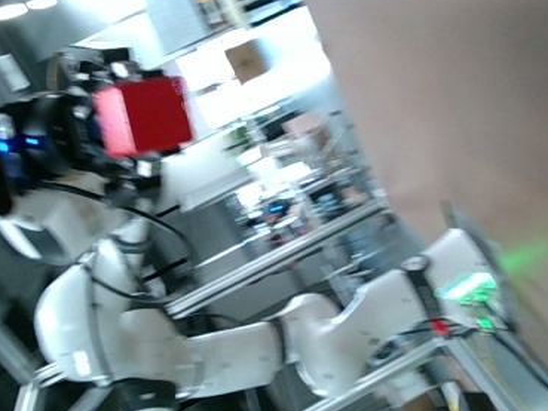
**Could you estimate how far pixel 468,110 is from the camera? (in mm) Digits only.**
782

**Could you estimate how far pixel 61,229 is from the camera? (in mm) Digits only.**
487

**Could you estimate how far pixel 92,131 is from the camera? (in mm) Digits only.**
450

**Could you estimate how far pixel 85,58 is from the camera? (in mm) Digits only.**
468

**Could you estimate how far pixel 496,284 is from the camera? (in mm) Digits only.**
1026

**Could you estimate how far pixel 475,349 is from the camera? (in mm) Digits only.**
1206

